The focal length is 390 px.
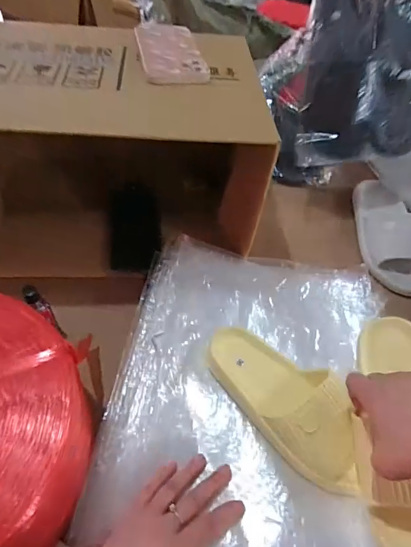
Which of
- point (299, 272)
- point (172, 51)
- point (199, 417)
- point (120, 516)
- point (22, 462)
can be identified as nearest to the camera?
point (22, 462)

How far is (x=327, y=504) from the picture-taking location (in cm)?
39.6

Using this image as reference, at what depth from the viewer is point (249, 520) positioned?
0.392 metres

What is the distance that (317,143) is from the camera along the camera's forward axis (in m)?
0.646

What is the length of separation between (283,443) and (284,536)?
0.084 metres

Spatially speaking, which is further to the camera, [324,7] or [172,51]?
[324,7]

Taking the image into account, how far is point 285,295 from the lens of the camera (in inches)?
21.74

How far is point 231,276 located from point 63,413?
30.1 cm

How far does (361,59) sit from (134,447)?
0.609 m

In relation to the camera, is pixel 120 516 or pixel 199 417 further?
pixel 199 417

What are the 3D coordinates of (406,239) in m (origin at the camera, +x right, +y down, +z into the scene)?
(0.336, -0.057, 0.644)

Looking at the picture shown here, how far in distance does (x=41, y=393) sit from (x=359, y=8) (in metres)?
0.697

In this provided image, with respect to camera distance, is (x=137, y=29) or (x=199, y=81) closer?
(x=199, y=81)

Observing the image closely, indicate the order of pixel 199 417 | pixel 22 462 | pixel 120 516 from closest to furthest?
pixel 22 462, pixel 120 516, pixel 199 417

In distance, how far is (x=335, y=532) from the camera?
38.3 centimetres

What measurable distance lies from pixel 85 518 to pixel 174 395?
14.8cm

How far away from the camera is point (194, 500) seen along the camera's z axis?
1.264 feet

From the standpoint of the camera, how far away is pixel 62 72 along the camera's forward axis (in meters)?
0.467

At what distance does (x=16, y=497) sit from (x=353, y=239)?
0.603m

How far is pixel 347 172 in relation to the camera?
784mm

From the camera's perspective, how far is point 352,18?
596mm

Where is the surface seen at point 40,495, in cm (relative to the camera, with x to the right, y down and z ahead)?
(-12.8, 17.2, 30.0)

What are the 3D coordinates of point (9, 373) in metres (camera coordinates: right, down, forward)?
(-0.182, 0.093, 0.358)
